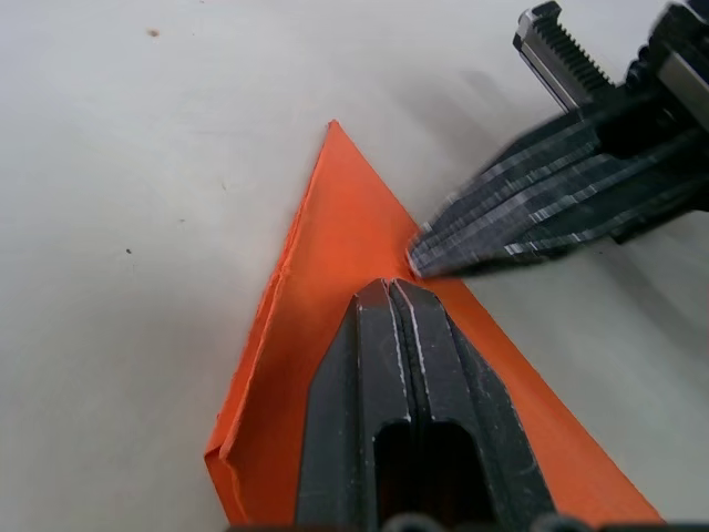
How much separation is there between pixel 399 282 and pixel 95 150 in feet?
0.27

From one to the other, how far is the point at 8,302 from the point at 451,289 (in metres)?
0.10

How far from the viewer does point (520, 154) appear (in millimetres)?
107

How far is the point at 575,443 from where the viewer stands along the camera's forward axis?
100mm

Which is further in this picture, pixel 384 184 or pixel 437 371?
pixel 384 184

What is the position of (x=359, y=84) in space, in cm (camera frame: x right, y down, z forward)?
(0.1, -5.9, 14.3)

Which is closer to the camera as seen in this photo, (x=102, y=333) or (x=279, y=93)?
(x=102, y=333)

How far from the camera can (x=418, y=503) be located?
0.197 ft

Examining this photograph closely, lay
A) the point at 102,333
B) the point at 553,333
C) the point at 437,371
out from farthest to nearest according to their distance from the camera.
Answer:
the point at 553,333, the point at 102,333, the point at 437,371

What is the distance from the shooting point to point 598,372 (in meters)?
0.12

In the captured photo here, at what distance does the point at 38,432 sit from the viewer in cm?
7.7

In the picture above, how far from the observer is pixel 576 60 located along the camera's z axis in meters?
0.13

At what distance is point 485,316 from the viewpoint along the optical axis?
109 millimetres

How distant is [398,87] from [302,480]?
0.13 metres

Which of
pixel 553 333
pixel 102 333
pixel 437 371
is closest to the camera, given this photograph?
pixel 437 371

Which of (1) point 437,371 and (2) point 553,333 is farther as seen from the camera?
(2) point 553,333

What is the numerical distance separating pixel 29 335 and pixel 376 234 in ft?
0.25

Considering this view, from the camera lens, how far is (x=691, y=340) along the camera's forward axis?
12.9 centimetres

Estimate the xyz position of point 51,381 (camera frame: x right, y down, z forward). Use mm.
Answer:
(-57, 22, 81)

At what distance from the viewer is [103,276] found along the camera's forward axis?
9.2 centimetres

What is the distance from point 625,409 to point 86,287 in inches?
5.28

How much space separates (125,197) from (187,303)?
31mm

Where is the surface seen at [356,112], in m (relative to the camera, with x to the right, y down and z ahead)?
(0.000, -0.048, 0.137)
